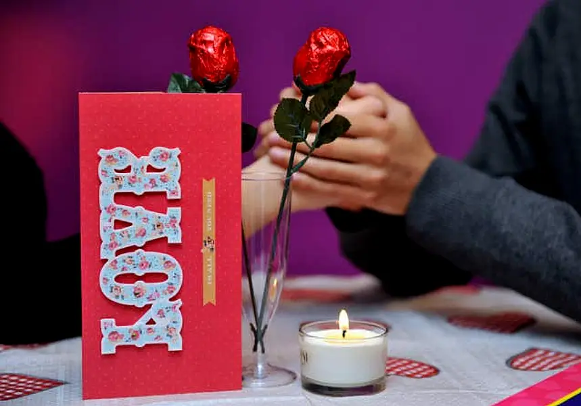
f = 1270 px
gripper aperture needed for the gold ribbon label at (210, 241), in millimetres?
9mm
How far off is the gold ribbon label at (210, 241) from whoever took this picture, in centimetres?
93.3cm
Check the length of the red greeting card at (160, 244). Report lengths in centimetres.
21.9cm
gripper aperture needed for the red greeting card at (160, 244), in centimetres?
11.4cm
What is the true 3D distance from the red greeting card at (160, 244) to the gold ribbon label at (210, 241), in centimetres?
3.6cm
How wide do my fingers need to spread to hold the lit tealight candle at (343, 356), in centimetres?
6.3cm
